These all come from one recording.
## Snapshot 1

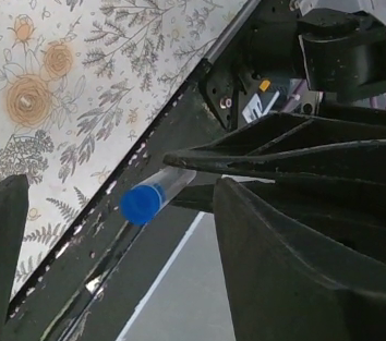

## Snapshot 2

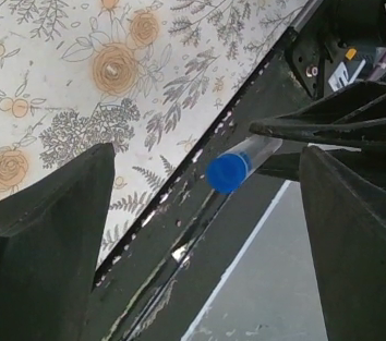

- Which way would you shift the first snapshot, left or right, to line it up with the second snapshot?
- right
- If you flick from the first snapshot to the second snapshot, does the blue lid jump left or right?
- right
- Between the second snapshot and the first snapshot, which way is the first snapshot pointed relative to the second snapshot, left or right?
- right
